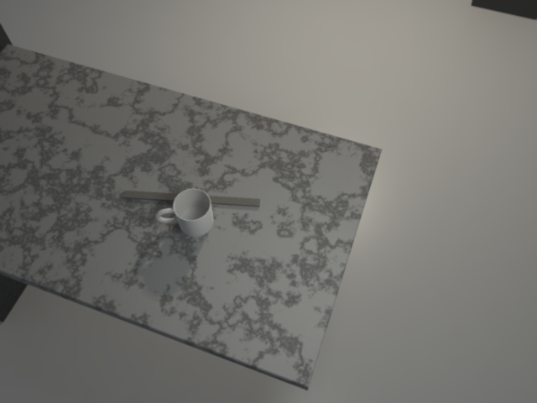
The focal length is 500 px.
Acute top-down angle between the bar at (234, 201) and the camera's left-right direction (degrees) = 4
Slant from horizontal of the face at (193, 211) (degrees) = 1
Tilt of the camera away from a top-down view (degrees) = 31
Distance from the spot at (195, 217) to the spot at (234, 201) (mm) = 88
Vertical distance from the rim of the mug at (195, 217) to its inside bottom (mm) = 65
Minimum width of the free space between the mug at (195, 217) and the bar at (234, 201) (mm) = 8
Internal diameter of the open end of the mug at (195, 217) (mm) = 71
